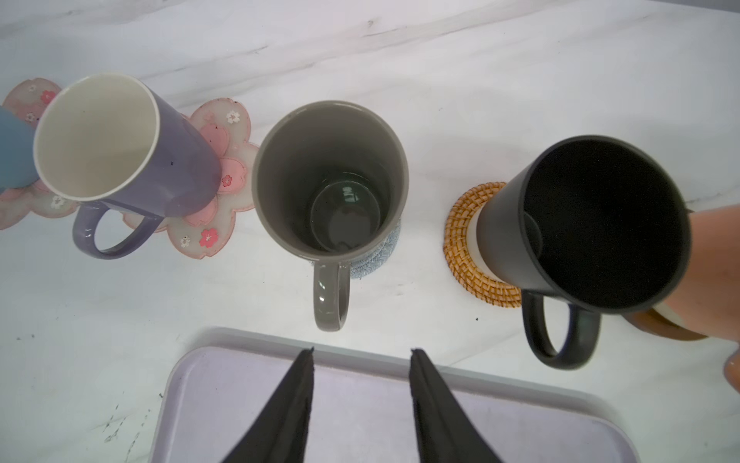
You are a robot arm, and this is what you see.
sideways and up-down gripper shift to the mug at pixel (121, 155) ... 21.2 cm left, then 3.5 cm up
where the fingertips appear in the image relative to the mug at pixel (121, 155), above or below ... below
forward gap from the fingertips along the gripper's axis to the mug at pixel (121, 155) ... 16.3 cm
